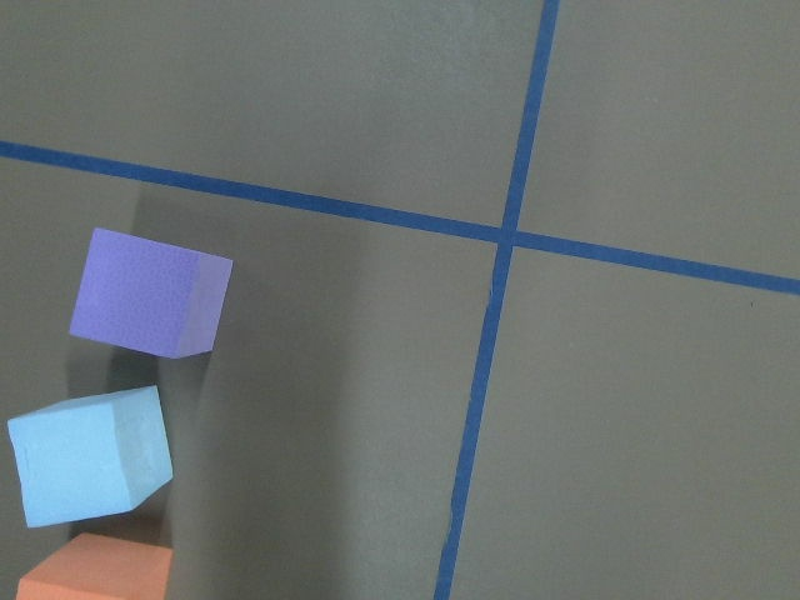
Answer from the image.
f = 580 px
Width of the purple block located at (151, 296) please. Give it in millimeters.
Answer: 79 millimeters
